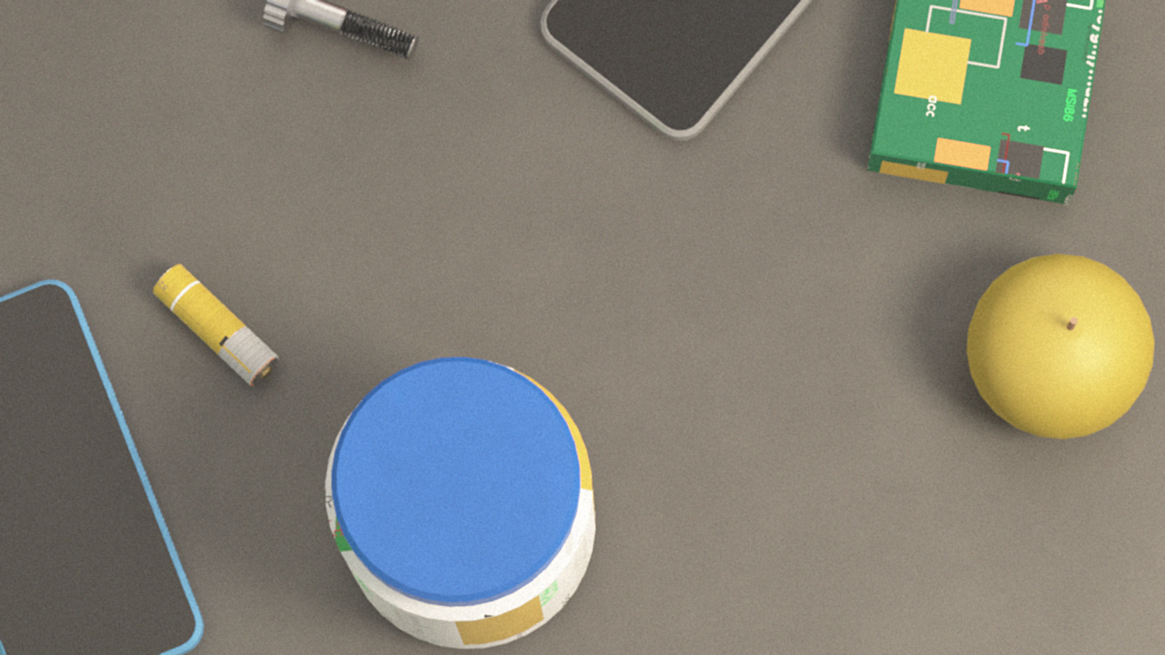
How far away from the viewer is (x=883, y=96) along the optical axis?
1217 millimetres

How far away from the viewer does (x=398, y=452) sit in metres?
1.119

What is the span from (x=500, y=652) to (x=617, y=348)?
117 millimetres

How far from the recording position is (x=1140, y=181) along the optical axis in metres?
1.234

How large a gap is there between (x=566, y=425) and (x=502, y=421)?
0.021 metres

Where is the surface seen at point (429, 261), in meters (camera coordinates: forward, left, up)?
(1.233, 0.055, 0.024)

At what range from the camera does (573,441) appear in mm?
1120

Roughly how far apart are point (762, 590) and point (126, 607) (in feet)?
0.733

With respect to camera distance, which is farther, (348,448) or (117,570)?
(117,570)

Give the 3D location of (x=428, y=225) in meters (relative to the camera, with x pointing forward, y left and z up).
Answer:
(1.236, 0.056, 0.037)

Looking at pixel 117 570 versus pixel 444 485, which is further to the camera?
pixel 117 570

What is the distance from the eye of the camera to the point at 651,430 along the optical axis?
3.993 feet

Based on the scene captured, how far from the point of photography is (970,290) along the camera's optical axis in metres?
1.226

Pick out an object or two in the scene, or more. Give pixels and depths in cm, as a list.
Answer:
- jar (462,501): 111.5 cm

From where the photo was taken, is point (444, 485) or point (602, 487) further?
point (602, 487)

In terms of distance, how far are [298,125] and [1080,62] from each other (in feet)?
0.930

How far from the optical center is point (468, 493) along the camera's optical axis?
1.115m

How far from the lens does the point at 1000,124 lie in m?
1.214
